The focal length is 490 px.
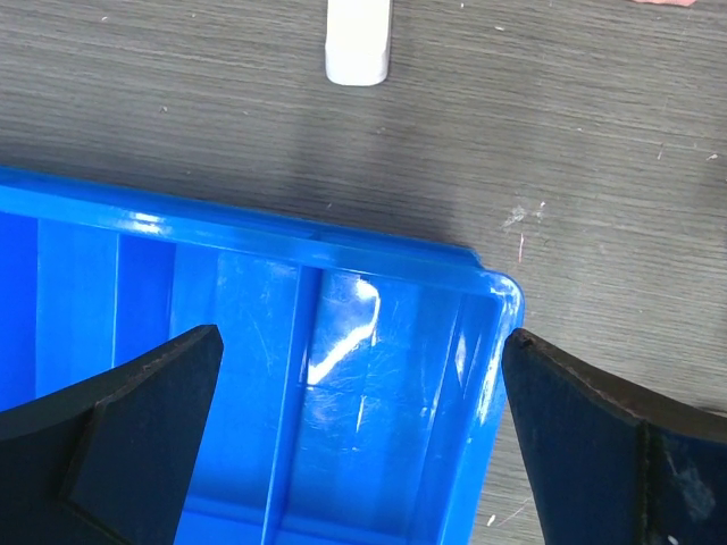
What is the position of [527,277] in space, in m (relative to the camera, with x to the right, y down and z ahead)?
(0.090, 0.003, 0.268)

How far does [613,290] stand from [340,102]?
17.9 cm

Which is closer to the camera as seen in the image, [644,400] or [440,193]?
[644,400]

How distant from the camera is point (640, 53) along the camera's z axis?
24.1cm

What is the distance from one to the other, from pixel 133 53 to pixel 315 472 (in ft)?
0.850

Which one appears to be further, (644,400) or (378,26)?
(378,26)

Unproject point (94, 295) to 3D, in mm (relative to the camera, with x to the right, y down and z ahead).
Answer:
(-157, 14, 287)

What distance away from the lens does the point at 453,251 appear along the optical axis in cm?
26.2

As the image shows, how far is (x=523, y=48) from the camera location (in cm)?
24.5

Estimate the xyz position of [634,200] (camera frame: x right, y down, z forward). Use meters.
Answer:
(0.142, -0.038, 0.256)

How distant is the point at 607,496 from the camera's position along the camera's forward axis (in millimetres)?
84

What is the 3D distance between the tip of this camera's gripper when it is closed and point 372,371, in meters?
0.139

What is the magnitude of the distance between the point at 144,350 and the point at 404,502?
0.177 metres

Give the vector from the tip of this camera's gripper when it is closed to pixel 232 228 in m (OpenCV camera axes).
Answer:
(-0.048, -0.037, 0.038)

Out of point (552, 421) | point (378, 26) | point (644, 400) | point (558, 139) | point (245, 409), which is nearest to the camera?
point (644, 400)

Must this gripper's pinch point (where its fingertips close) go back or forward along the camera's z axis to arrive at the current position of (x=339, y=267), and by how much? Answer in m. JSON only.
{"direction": "forward", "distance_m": 0.039}

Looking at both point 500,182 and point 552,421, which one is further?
point 500,182

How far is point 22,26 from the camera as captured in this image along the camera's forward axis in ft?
0.862

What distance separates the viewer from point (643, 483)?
7.3cm

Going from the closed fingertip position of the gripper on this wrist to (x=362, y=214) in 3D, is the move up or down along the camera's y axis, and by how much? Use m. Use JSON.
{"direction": "up", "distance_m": 0.052}

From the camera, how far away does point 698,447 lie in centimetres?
6.1

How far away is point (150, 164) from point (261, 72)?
8.0 centimetres

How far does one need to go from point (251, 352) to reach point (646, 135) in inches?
9.57

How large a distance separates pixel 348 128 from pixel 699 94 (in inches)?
6.97

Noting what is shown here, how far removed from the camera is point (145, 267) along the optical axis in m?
0.247

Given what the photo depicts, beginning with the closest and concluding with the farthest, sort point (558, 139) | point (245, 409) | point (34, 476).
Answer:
point (34, 476)
point (558, 139)
point (245, 409)

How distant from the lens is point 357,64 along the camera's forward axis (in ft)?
0.755
